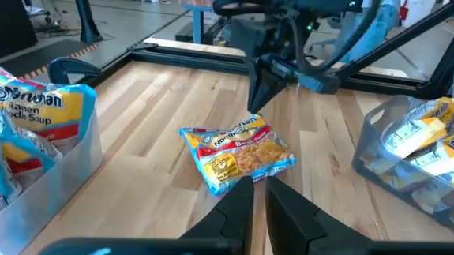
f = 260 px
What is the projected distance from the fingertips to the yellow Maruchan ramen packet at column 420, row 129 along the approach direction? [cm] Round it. Roughly 18 cm.
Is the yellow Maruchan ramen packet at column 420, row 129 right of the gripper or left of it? Pretty sure it's right.
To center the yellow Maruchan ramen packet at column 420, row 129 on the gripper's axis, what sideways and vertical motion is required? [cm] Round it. Move the gripper 20 cm to the right and 3 cm down.
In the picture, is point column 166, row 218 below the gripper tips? Yes.
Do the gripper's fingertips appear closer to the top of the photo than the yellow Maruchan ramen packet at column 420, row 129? No.
